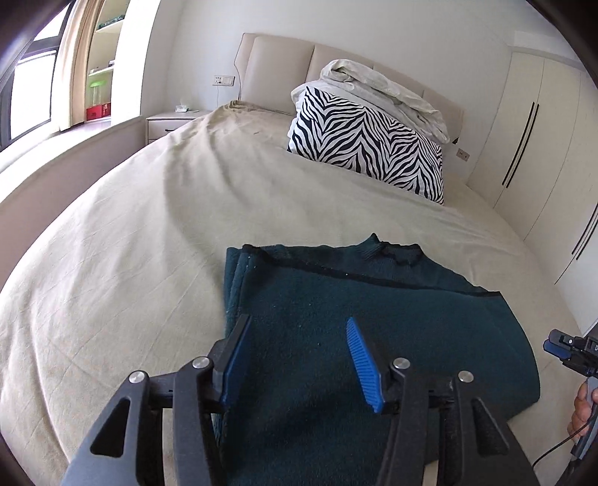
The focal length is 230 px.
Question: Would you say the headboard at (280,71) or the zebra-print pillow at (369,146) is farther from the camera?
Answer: The headboard is the more distant one.

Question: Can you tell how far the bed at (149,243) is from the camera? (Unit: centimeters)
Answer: Close to 23.5 centimeters.

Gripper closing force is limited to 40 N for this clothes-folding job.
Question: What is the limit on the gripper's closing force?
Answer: 40 N

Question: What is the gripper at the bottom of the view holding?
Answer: Nothing, its jaws are open

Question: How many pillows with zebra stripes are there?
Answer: There is one zebra-striped pillow.

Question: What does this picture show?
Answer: A bedroom with a large beige-covered bed, a dark teal garment laid on it, and a patterned pillow near the headboard.

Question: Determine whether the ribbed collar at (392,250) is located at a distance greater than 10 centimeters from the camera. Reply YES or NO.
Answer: YES

